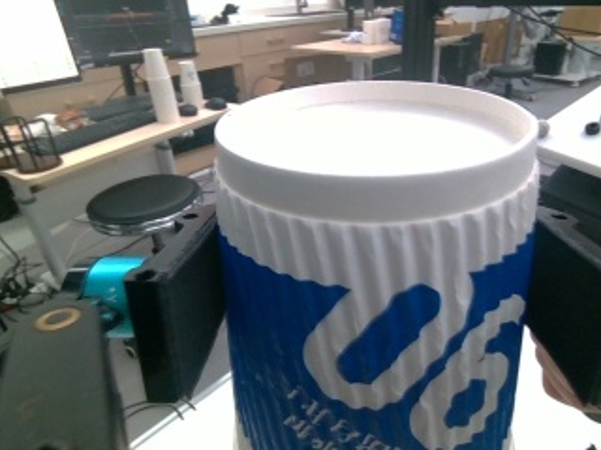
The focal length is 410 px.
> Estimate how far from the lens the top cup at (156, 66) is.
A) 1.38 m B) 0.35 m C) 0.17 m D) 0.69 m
A) 1.38 m
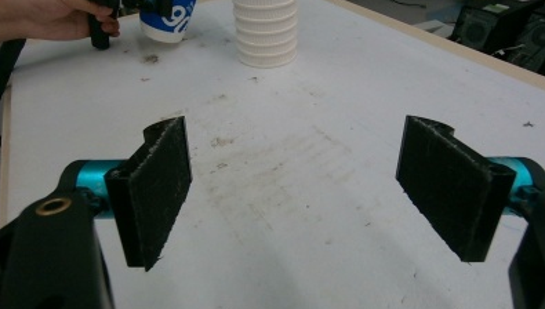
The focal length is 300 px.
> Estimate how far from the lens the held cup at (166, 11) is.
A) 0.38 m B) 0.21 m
A) 0.38 m
